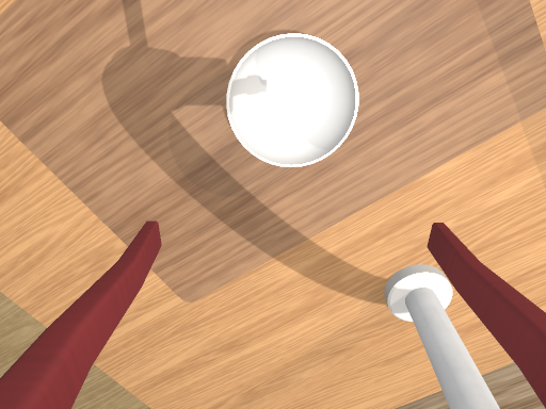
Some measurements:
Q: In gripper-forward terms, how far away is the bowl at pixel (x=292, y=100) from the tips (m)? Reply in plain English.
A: Around 0.293 m forward.
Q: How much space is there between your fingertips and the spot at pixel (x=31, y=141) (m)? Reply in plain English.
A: About 0.421 m from the spot at pixel (x=31, y=141).
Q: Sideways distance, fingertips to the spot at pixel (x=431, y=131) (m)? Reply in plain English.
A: Should be 0.175 m to the right.
